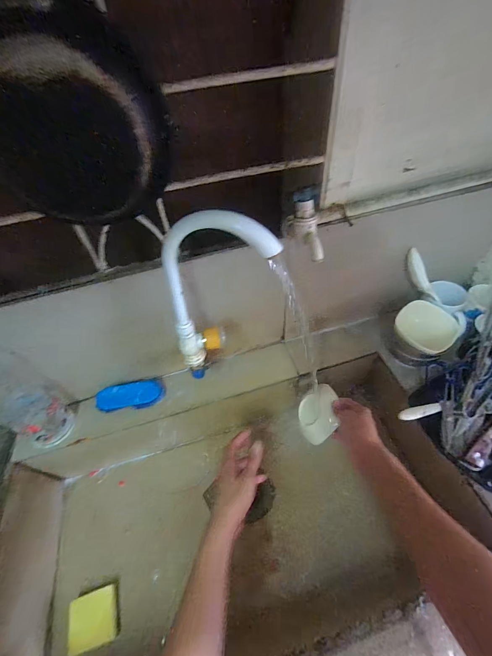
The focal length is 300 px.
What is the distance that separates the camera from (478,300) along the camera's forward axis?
2.027 ft

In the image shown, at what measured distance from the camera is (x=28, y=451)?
61.2 cm

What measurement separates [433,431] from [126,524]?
2.111ft

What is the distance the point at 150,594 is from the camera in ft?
1.85

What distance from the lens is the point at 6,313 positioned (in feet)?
1.51

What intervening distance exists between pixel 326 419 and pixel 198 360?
27.4 centimetres

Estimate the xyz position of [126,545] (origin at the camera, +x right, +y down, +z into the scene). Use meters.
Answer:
(-0.245, 0.447, 0.608)

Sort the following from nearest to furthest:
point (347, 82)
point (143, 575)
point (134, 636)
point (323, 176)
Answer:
point (347, 82) < point (323, 176) < point (134, 636) < point (143, 575)

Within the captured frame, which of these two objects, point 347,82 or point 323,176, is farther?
point 323,176

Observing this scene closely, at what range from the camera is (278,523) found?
24.31 inches

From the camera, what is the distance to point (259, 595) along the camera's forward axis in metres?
0.55

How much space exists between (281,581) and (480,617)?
36.7 cm

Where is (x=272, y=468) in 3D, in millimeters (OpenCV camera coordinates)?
(61, 320, 672)

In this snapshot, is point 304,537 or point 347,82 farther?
point 304,537

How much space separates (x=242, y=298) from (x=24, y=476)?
0.57m

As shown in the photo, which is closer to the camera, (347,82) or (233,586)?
(347,82)

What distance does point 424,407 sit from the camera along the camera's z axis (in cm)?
54.5

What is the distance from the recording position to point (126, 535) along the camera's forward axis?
0.62 meters

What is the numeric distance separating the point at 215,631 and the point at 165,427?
61.9 cm

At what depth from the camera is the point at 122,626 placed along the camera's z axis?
0.53 metres

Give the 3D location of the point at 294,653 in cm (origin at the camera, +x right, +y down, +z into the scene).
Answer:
(6.4, 43.1, 39.1)

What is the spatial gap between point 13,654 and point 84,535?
175 mm

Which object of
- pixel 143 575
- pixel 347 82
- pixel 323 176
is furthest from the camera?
pixel 143 575
